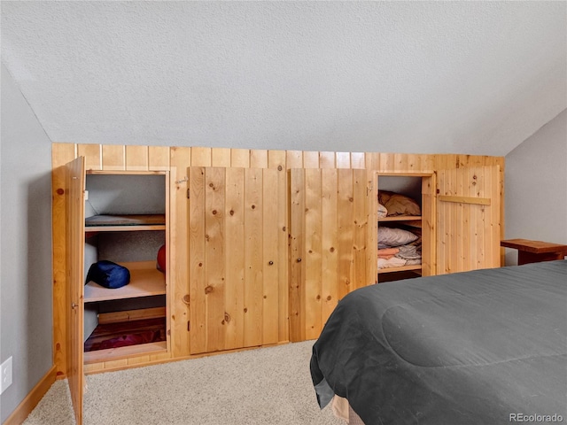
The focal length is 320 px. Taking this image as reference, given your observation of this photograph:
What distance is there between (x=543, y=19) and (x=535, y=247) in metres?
1.54

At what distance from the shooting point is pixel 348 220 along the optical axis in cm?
261

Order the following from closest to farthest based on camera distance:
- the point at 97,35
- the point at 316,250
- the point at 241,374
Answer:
the point at 97,35 → the point at 241,374 → the point at 316,250

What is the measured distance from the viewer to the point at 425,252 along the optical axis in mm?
3072

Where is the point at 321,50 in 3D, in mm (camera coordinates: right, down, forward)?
(203, -873, 1732)

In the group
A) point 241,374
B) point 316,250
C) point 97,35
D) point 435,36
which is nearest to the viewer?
point 97,35

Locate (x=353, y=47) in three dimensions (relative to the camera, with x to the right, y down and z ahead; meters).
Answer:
(0.38, -0.90, 1.74)

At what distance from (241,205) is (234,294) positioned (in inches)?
26.0

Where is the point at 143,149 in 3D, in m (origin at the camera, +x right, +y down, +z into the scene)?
(-0.97, -0.44, 2.21)

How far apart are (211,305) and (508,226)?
9.52 feet

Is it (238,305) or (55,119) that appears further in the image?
(238,305)

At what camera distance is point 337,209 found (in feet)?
8.43

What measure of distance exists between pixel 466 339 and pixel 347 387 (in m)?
0.45

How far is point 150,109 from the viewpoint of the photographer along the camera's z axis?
1954mm

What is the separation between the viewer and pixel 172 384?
2018mm

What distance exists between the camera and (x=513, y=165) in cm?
307

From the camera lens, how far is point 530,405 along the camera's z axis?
0.66m

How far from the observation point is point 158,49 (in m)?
1.60

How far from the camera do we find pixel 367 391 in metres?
1.03

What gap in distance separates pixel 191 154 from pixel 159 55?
0.77m

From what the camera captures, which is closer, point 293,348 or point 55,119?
point 55,119

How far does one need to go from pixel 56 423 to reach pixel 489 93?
339 cm

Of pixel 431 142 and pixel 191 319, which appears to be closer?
pixel 191 319
